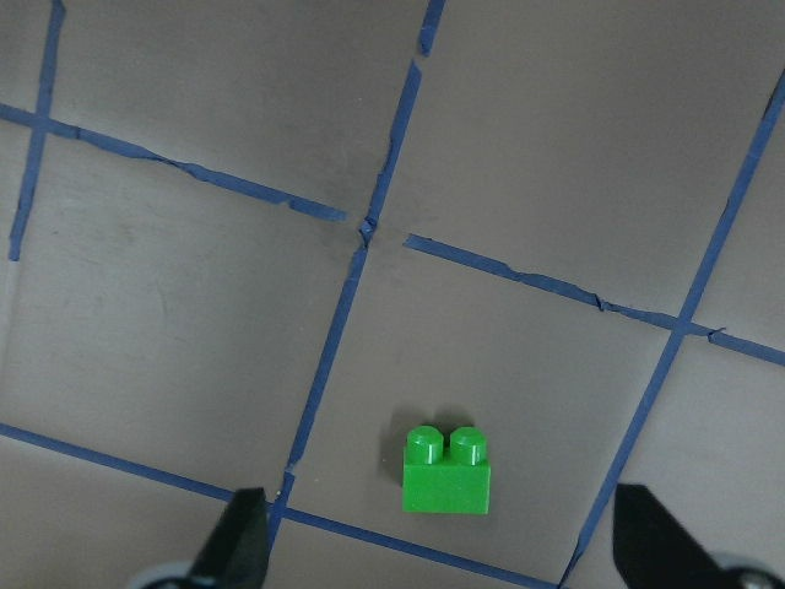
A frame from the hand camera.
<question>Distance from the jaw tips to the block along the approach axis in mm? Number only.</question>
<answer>241</answer>
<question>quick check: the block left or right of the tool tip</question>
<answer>right</answer>
